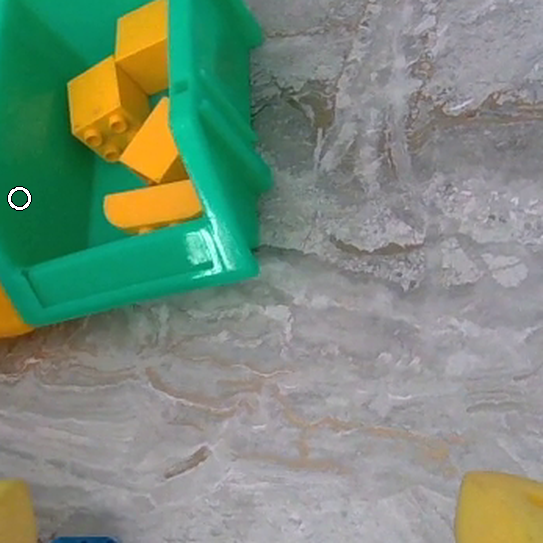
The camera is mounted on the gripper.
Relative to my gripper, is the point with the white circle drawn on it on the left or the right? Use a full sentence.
The point with the white circle drawn on it is positioned to the gripper's left.

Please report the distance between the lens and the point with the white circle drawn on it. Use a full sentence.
The distance between the lens and the point with the white circle drawn on it is 28.7 centimeters.

